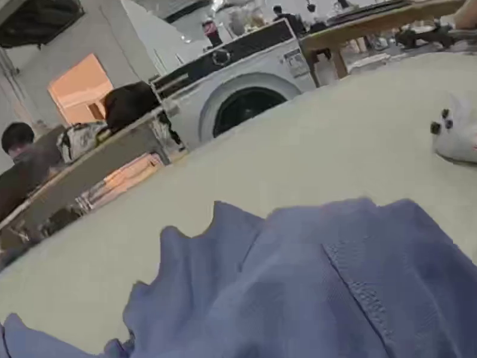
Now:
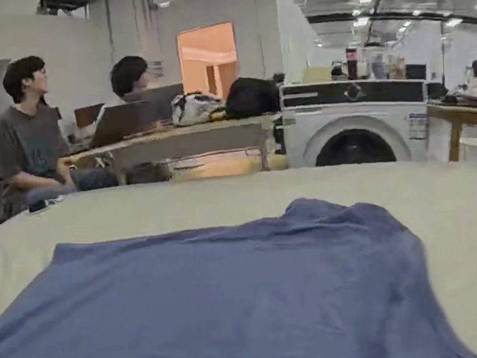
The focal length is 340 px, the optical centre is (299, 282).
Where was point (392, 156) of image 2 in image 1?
[282, 98]
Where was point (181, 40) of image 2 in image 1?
[52, 91]
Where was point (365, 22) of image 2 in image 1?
[221, 1]
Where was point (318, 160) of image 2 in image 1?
[215, 133]
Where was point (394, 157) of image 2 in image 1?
[284, 98]
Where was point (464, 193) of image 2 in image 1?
[359, 95]
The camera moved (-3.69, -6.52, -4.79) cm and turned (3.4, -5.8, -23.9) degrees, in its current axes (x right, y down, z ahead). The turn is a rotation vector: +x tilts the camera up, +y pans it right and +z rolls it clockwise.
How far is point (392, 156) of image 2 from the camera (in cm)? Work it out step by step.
In image 1: (282, 98)
Lens distortion: too large to triangulate
Depth by eye ≈ 133.2 cm
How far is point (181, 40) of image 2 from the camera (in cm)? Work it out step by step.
In image 1: (52, 91)
Lens distortion: too large to triangulate
Depth by eye ≈ 497.9 cm
